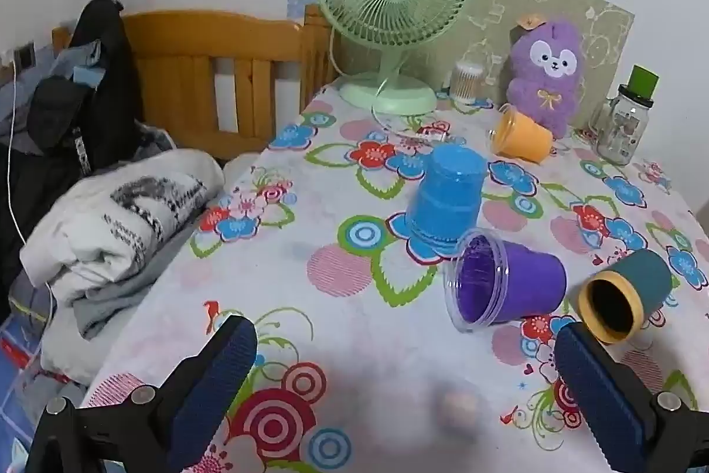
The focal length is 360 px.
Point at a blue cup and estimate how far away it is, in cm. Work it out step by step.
Position in the image: (446, 201)
Opposite edges: (430, 245), (468, 148)
Apparent size = √((468 - 430)² + (245 - 148)²) = 104 px
True size ≈ 9.9 cm
Distance = focal length · true size / apparent size = 360 · 9.9 / 104 = 34.3 cm
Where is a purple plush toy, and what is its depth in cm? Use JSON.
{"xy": [547, 54], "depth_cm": 55.9}
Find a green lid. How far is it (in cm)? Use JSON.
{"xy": [641, 82], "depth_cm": 49.7}
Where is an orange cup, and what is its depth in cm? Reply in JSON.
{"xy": [518, 135], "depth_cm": 48.1}
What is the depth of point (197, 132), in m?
0.797
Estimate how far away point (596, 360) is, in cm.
8.5
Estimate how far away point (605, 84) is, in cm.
63.4
